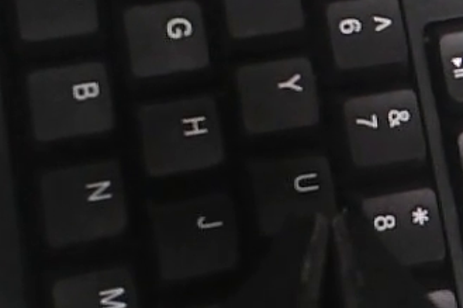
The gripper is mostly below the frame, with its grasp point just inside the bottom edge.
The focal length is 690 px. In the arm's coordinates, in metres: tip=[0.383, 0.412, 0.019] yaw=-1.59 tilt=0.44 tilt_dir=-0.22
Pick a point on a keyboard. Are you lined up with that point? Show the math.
Keyboard: at (182, 23)
Where the gripper would land: (323, 289)
Error right in the image ~ -0.027 m
Error up in the image ~ 0.048 m
Image right, in the arm's axes = (cos(yaw), sin(yaw)) = (cos(-1.59), sin(-1.59)) = (-0.019, -1.000)
Image up, in the arm's axes = (-sin(yaw), cos(yaw)) = (1.000, -0.019)
Move = error right * image right + error up * image up = -0.027 * (-0.019, -1.000) + 0.048 * (1.000, -0.019) = (0.049, 0.026) m
Target = tip + move = (0.383, 0.412) + (0.049, 0.026) = (0.432, 0.438) m
Distance to move = sqrt(0.049**2 + 0.026**2) = 0.055 m
Lined up (within 0.02 m)? 0.055 >= 0.02, so no
